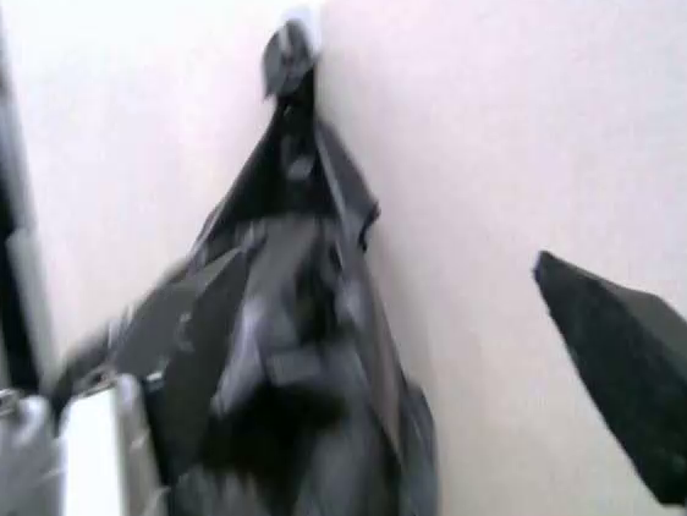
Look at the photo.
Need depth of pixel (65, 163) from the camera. 62.7 cm.
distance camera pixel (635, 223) 32.5 cm.
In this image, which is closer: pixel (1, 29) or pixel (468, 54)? Pixel (468, 54).
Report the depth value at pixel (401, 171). 40.4 cm.
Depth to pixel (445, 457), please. 42.6 cm.
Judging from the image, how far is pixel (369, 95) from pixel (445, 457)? 30.0 cm.
